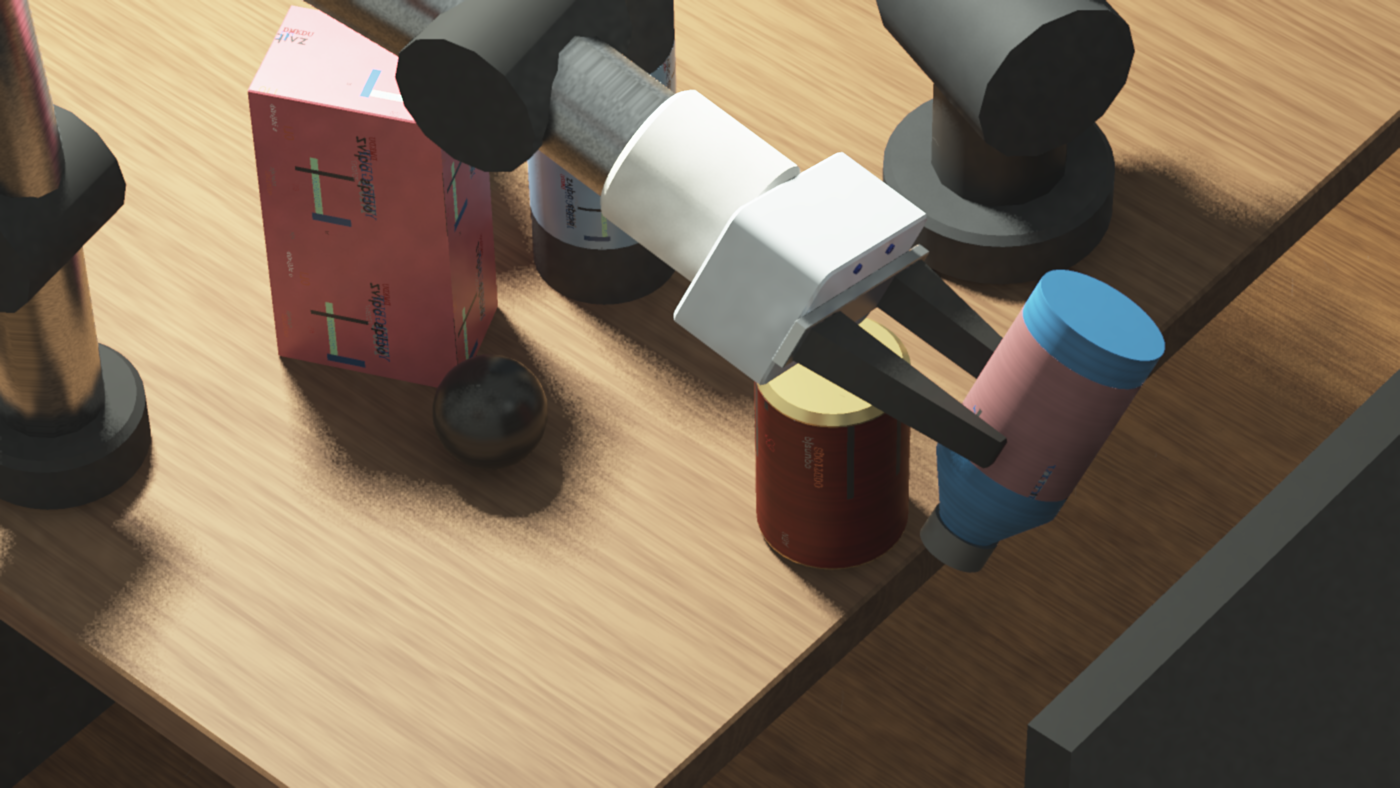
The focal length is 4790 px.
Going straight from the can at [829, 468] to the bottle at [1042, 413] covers 1 foot.
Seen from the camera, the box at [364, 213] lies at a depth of 8 feet.
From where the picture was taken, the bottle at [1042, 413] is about 6 feet away.
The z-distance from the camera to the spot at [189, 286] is 8 feet.
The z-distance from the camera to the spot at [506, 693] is 7 feet.
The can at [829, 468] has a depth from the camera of 7 feet.
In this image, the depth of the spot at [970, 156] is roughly 8 feet.
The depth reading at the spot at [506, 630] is 8 feet.
